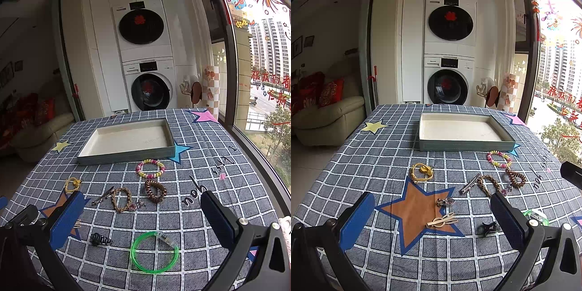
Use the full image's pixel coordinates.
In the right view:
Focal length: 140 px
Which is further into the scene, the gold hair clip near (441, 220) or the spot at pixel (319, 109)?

the spot at pixel (319, 109)

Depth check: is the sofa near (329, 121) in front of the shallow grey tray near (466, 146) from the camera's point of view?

no

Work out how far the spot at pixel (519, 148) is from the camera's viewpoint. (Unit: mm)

408mm

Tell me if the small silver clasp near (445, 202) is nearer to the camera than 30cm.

yes

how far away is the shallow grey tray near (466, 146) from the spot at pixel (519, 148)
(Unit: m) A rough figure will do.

0.21m

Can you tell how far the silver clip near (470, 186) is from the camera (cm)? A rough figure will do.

27cm

